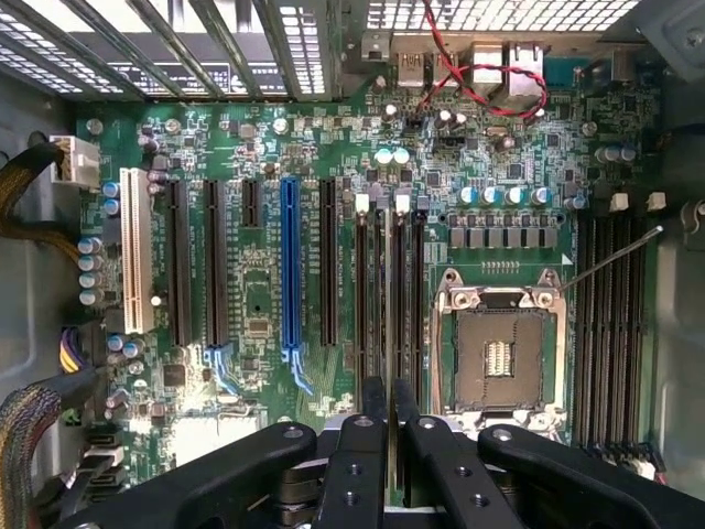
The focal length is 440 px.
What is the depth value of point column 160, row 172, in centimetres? 23.1 cm
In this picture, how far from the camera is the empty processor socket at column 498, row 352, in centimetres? 24.6 cm
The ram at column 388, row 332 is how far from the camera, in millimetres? 243 mm
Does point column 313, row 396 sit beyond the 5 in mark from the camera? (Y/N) Y
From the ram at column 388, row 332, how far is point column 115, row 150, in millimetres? 181 mm
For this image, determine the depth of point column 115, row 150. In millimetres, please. 236 mm
